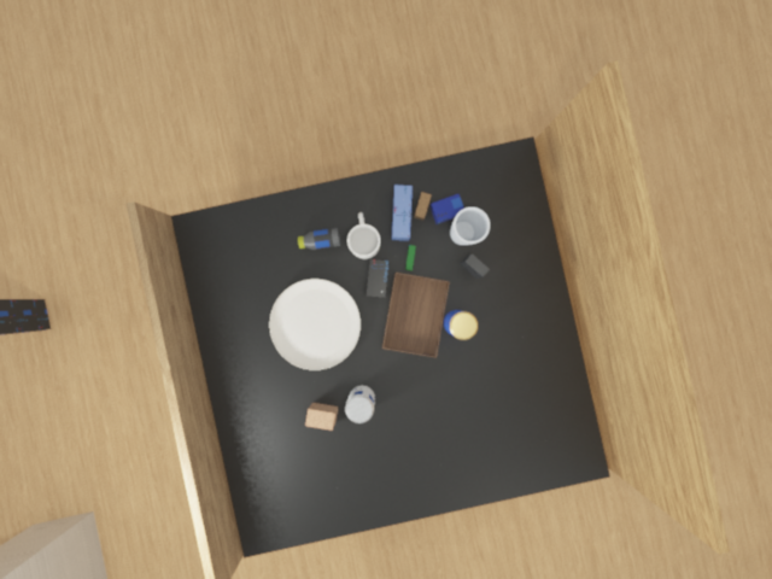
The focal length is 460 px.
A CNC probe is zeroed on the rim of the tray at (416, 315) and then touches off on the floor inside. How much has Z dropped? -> 2.9cm
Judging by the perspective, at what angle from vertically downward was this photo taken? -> 1°
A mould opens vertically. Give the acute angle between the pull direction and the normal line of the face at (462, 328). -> 0°
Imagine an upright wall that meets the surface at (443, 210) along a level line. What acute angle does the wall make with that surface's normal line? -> 0°
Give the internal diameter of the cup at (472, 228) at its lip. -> 7.6cm
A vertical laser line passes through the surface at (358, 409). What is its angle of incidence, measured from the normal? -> 0°
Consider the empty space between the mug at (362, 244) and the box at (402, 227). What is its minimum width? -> 3.2cm
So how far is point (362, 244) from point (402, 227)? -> 12.2cm
